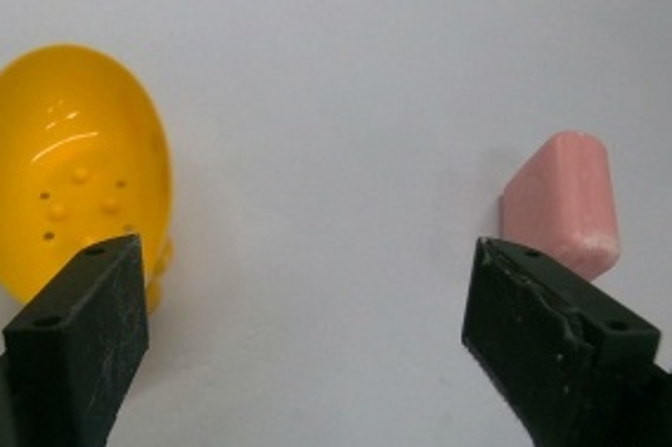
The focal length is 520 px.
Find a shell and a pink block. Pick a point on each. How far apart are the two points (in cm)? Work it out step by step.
Shell: pixel (67, 178), depth ≈ 22.0 cm
Pink block: pixel (564, 214), depth ≈ 22.8 cm
Offset across the image ≈ 21.8 cm
Depth offset = 22.8 − 22.0 = 0.8 cm
Total distance = √(offset across the image² + depth offset²) = √(21.8² + 0.8²) = 21.8 cm
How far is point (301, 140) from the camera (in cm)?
28.9
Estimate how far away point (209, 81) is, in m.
0.298
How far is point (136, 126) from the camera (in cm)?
22.2
